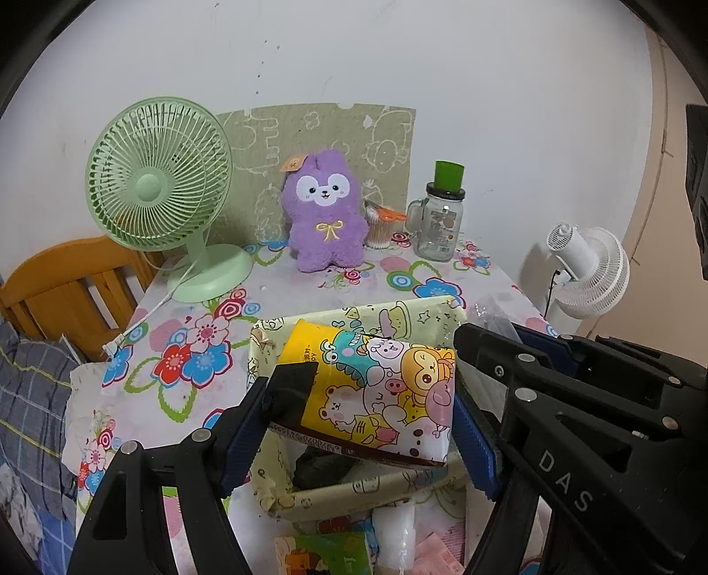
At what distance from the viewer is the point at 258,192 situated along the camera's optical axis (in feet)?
1.57

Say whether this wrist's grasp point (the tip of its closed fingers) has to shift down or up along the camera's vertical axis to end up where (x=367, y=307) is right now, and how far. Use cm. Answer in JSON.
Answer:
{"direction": "up", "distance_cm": 3.7}

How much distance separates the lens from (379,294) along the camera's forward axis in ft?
1.38

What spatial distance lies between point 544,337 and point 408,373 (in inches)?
2.76

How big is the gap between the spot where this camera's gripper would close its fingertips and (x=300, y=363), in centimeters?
3.7

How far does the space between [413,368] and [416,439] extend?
27 millimetres

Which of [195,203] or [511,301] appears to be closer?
[195,203]

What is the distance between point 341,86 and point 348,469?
1.865 ft

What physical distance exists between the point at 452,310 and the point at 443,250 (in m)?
0.26

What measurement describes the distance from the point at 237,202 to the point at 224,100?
21.6 centimetres

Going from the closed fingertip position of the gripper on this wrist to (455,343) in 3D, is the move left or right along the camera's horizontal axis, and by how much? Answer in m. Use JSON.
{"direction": "right", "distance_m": 0.050}

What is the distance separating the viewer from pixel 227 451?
0.07 metres

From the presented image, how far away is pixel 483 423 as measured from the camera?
76 millimetres

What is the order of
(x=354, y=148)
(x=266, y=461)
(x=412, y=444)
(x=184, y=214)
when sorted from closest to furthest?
(x=412, y=444)
(x=266, y=461)
(x=184, y=214)
(x=354, y=148)

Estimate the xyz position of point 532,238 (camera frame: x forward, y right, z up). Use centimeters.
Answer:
(68.5, 53.4, 21.7)

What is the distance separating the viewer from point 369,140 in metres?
0.46

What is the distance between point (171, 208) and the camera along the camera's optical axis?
262 millimetres

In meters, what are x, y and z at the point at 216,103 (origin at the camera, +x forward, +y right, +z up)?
(0.338, -0.256, 0.374)

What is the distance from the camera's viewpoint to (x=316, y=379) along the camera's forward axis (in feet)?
0.33

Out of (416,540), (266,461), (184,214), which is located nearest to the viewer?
(266,461)

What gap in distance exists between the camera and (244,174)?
44.8cm

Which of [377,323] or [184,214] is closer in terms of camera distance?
[377,323]

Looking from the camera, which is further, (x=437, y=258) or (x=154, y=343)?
(x=437, y=258)

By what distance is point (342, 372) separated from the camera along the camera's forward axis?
10.2 centimetres

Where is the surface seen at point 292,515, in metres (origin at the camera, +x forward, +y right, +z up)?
(0.116, -0.036, -0.114)

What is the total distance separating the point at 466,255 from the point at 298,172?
369 mm

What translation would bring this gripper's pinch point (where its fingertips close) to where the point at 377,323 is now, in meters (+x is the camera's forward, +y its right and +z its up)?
(0.122, 0.019, 0.022)
